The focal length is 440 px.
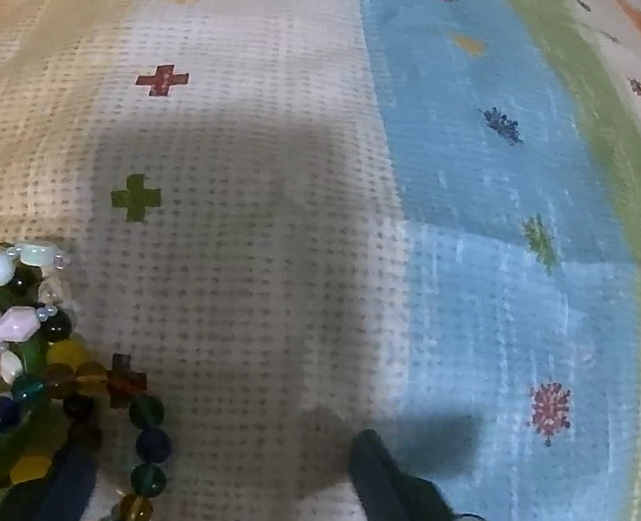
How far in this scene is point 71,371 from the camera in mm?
101

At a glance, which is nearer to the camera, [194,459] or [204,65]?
[194,459]

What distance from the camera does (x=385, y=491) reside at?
0.288 ft

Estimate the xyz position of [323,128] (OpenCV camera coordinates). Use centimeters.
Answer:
(0.2, -4.8, 15.5)

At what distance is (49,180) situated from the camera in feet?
0.420

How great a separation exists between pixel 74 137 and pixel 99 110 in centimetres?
1.5

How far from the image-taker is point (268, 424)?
4.36 inches

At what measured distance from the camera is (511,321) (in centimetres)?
13.9

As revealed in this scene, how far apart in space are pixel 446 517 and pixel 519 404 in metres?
0.066

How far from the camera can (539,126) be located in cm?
18.8

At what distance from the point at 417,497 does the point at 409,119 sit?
135 millimetres

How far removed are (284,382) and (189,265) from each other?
0.043m

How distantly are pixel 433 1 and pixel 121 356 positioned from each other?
0.243m

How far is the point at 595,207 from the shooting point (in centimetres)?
17.6

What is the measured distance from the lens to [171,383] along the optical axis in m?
0.111

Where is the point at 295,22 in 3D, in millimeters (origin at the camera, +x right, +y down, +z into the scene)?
(-6, -110, 182)

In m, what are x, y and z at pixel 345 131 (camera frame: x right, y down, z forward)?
(0.010, -0.047, 0.156)

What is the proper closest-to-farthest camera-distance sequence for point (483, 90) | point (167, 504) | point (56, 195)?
1. point (167, 504)
2. point (56, 195)
3. point (483, 90)

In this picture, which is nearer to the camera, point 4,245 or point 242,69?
point 4,245

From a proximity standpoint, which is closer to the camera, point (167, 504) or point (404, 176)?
point (167, 504)

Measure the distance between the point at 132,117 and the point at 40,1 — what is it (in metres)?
0.120

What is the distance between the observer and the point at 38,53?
0.153 m

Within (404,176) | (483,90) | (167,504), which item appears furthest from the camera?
(483,90)
